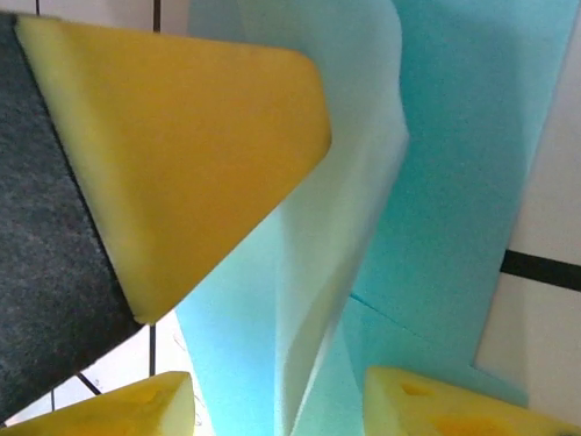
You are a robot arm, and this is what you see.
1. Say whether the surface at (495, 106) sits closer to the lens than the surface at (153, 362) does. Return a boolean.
true
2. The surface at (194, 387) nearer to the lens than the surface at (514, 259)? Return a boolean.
false
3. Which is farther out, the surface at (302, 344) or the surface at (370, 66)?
The surface at (302, 344), by depth.
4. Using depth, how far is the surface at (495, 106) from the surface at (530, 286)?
Around 1.2 in.
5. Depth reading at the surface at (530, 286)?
2.9 in from the camera.
